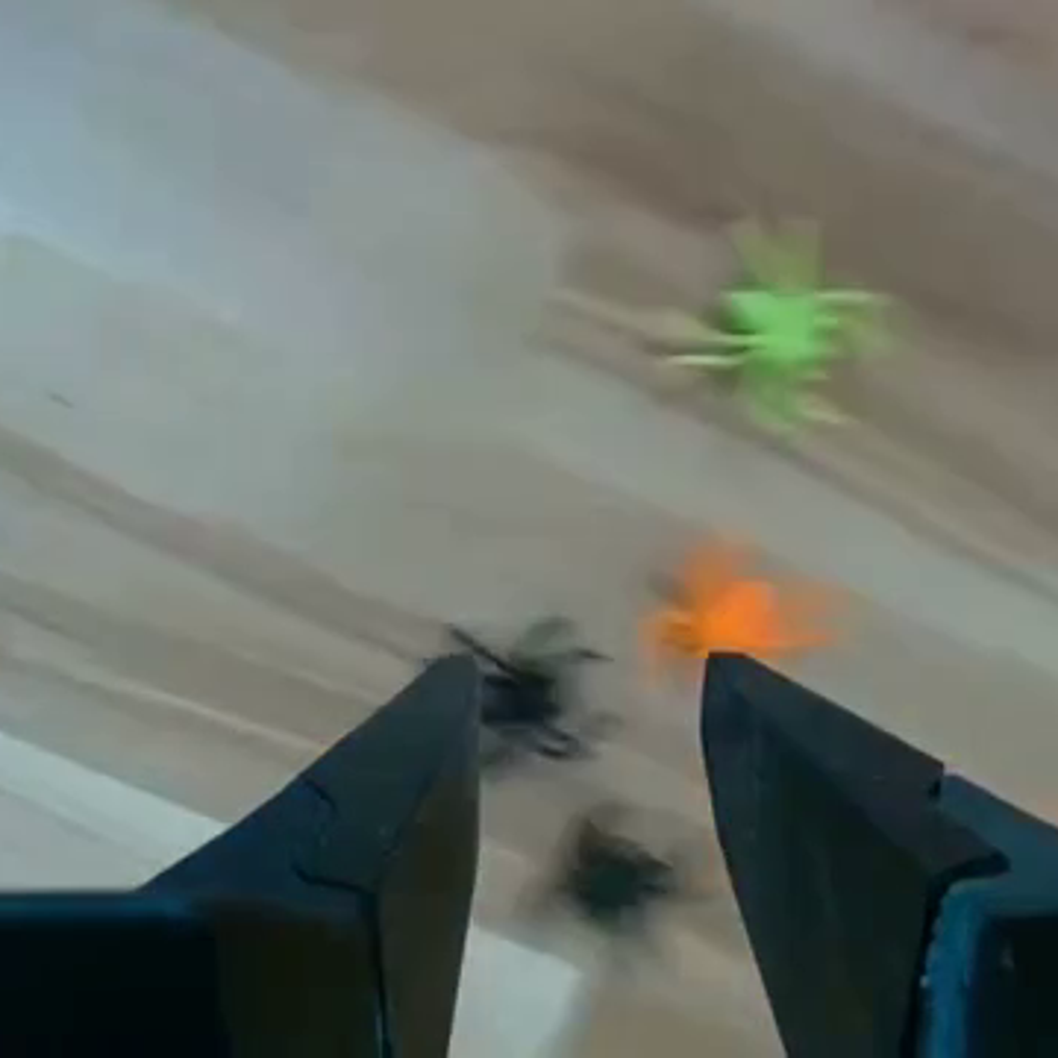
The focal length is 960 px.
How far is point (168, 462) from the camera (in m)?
0.171
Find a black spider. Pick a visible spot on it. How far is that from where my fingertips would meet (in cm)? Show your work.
Where the fingertips would meet: pixel (609, 697), depth ≈ 10.9 cm
Black spider: pixel (527, 715), depth ≈ 17.7 cm
Forward = object depth - fingertip depth = 17.7 - 10.9 = 6.8 cm
Right of the fingertips ≈ -0.9 cm
Down from the fingertips ≈ 1.5 cm
Straight-line distance = sqrt(forward^2 + right^2 + down^2) = sqrt(6.8^2 + (-0.9)^2 + 1.5^2) = 7.0 cm
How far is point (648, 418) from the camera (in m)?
0.167
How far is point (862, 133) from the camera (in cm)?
15.8
